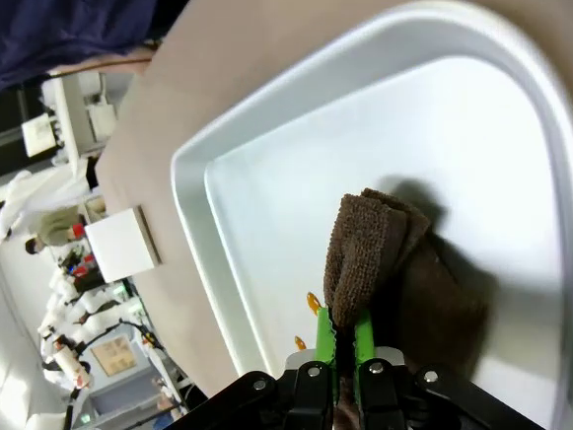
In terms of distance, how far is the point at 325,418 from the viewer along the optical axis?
0.078 m

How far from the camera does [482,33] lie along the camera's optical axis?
0.263 ft

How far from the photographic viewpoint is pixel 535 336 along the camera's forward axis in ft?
0.350

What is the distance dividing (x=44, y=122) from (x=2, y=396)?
3.547m

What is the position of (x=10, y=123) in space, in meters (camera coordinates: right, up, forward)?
(-4.494, 1.542, 4.526)

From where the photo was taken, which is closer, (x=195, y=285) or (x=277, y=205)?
(x=277, y=205)

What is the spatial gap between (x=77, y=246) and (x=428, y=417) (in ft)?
8.726

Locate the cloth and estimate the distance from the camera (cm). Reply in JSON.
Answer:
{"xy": [376, 263], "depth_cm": 11.8}

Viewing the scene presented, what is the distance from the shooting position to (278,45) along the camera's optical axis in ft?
0.568

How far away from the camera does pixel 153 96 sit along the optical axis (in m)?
0.345

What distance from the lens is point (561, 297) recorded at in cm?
9.4

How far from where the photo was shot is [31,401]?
323.0cm

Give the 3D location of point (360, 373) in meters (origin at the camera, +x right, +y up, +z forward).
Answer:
(0.021, -0.045, 0.094)

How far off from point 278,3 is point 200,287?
1.111 ft

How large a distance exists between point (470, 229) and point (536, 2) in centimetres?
8.3

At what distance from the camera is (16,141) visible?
4.655 m

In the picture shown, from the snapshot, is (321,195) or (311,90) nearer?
(311,90)
